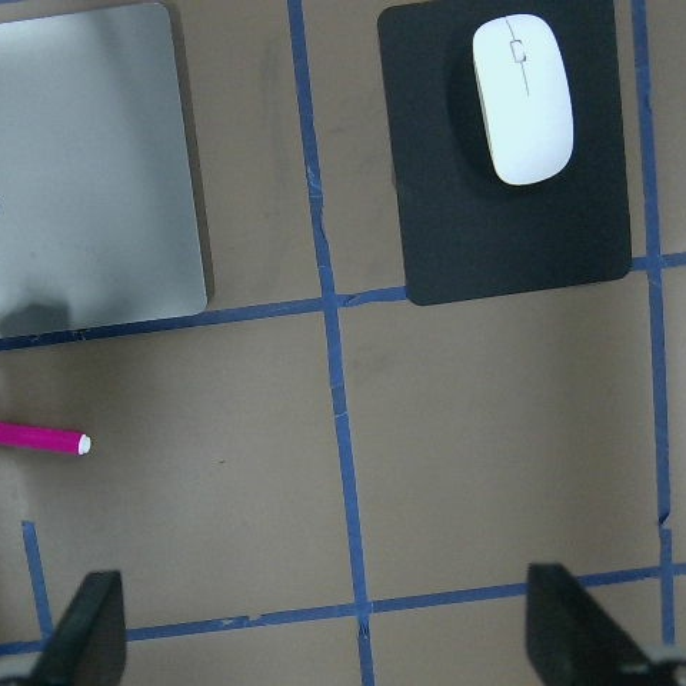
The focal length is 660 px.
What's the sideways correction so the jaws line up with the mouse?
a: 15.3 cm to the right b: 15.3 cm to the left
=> a: 15.3 cm to the right
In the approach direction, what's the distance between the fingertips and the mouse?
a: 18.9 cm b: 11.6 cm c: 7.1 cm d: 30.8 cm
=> d: 30.8 cm
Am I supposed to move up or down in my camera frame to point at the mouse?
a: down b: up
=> b: up
